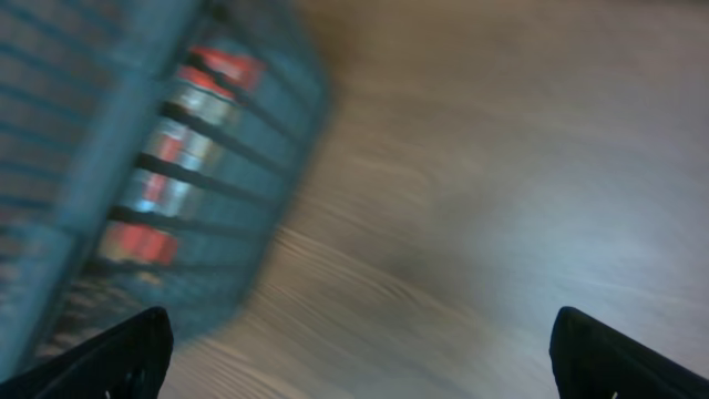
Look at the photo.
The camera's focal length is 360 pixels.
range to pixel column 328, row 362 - 404 mm.
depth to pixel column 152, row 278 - 263 mm.
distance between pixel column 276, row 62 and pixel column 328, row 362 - 318 mm.
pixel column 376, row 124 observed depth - 446 mm.
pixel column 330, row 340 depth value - 408 mm.
